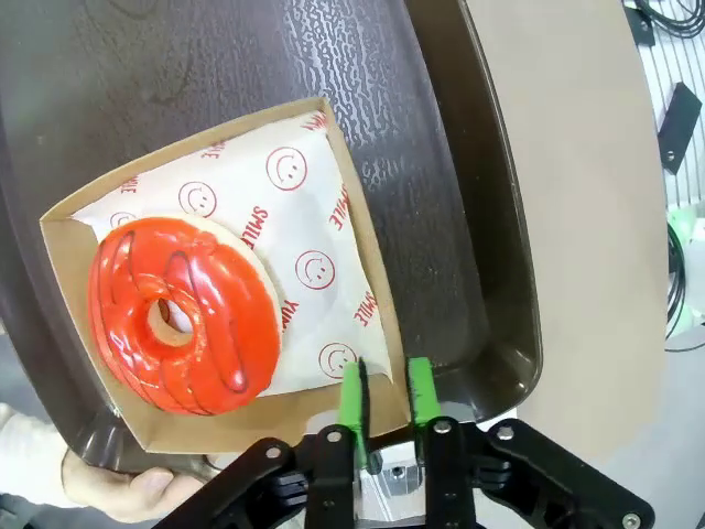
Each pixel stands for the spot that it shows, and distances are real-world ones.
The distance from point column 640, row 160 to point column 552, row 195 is 13 cm.
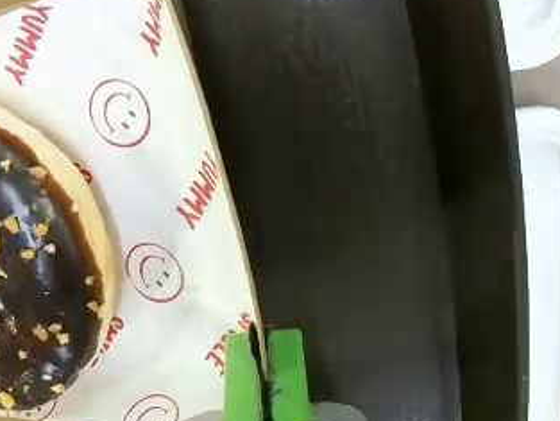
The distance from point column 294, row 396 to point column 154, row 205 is 6 cm.
